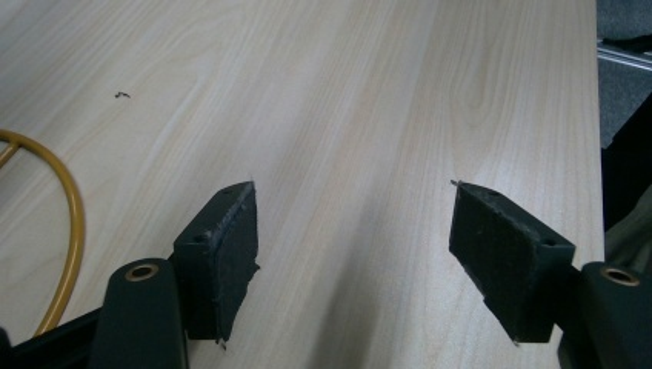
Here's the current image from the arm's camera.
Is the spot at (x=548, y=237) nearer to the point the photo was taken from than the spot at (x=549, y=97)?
Yes.
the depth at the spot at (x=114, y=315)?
5.7 cm.
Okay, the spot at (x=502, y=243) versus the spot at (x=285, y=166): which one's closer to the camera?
The spot at (x=502, y=243).
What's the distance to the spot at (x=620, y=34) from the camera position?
121.4 cm.
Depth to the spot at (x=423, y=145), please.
18.1 cm.
